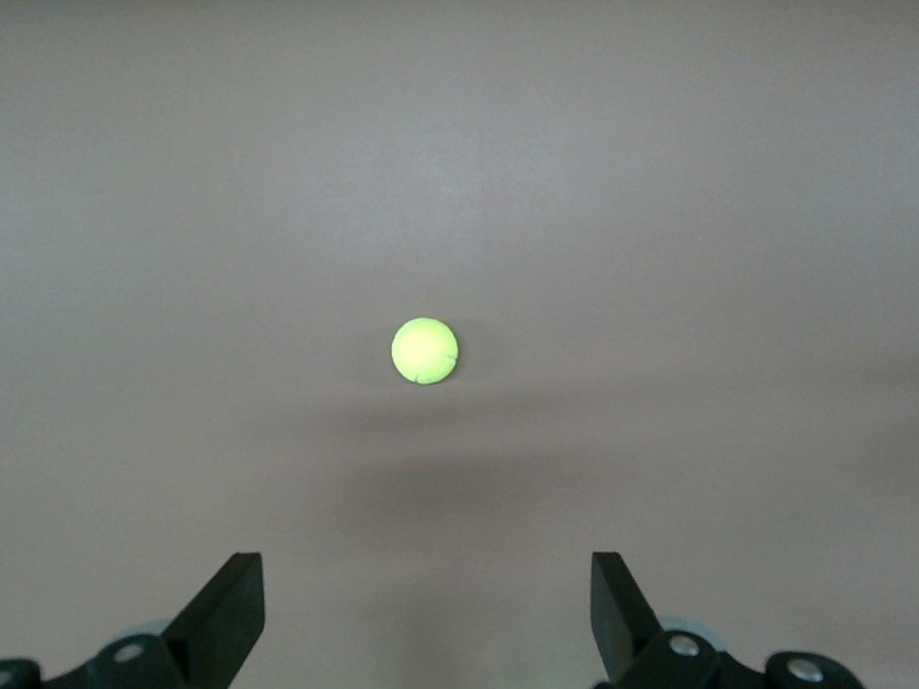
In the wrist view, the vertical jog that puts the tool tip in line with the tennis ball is 0.028 meters up.
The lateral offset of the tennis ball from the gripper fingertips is 0.026 meters to the left.
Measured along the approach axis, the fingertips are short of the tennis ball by 0.385 meters.
